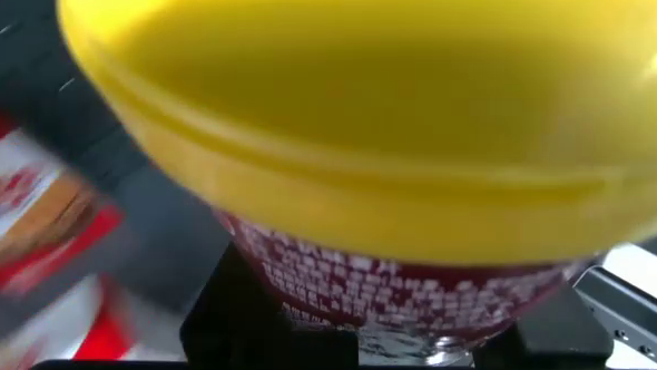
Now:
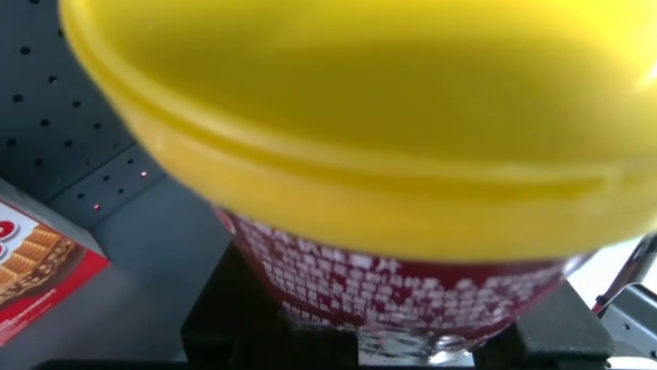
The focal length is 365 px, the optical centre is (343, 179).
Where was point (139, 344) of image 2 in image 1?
[151, 295]
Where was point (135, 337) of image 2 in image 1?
[146, 288]
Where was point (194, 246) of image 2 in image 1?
[201, 208]
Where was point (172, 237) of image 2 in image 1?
[180, 200]
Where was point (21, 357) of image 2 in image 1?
[40, 305]
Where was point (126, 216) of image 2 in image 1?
[137, 180]
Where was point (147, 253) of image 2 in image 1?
[157, 213]
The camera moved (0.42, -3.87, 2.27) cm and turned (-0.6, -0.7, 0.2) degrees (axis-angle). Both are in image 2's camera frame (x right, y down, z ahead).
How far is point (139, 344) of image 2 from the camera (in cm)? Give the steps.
Same point in image 1: (151, 295)
Lens distortion: small
Corrected for the turn = (151, 295) rotated by (0.6, 0.7, -0.2) degrees = (158, 291)
Disparity in y = 291 - 344 = -53 px
Pixels from centre = 291 - 179 = 112 px
Depth = (focal length × move down - pixels from centre × move ahead) / disparity = (365 × (-3.87) - 112 × 2.27) / (-53) = (-1412.55 - 254.24) / (-53) = -1666.79 / (-53) = 31.4 cm
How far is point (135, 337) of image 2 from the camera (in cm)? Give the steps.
Same point in image 1: (146, 288)
Lens distortion: small
Corrected for the turn = (146, 288) rotated by (0.6, 0.7, -0.2) degrees = (153, 284)
Disparity in y = 284 - 337 = -53 px
Pixels from centre = 284 - 179 = 105 px
Depth = (focal length × move down - pixels from centre × move ahead) / disparity = (365 × (-3.87) - 105 × 2.27) / (-53) = (-1412.55 - 238.35) / (-53) = -1650.9 / (-53) = 31.1 cm
